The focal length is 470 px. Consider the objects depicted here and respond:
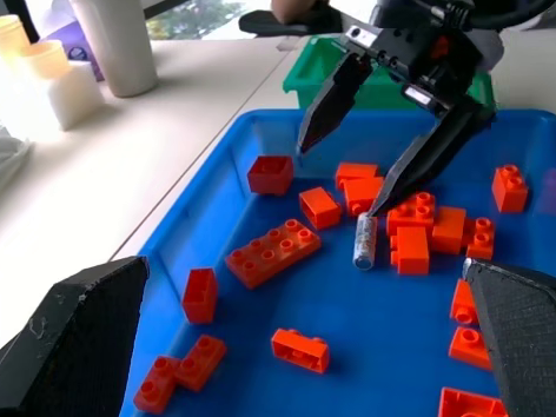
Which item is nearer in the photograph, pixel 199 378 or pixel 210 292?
pixel 199 378

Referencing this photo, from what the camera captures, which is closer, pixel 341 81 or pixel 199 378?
pixel 199 378

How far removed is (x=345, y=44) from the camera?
0.29 m

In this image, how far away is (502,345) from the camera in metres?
0.09

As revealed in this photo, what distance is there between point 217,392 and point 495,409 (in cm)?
13.3

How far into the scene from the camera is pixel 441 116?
259 millimetres

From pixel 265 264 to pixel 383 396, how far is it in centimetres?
11.0

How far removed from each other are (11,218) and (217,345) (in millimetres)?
279

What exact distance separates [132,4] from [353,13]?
0.42 m

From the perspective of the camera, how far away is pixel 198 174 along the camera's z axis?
31.5 centimetres

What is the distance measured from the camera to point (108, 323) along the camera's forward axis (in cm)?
7.6

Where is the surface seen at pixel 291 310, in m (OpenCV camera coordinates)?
(0.008, 0.061, 0.276)

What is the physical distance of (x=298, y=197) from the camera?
0.35m

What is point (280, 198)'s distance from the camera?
0.37m

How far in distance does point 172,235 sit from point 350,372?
0.417 ft

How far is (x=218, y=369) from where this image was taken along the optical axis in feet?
0.82

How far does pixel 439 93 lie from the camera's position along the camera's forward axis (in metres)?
0.25

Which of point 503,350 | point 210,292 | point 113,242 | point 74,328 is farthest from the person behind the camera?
point 113,242

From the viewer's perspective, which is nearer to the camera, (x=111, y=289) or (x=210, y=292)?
(x=111, y=289)

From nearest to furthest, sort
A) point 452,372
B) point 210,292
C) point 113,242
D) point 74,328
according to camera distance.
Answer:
1. point 74,328
2. point 452,372
3. point 210,292
4. point 113,242

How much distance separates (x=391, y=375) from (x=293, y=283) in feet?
0.28

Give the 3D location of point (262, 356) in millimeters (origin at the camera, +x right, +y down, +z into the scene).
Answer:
(-9, 82, 253)

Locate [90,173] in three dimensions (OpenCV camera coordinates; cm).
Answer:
(-18.9, -3.5, 46.3)
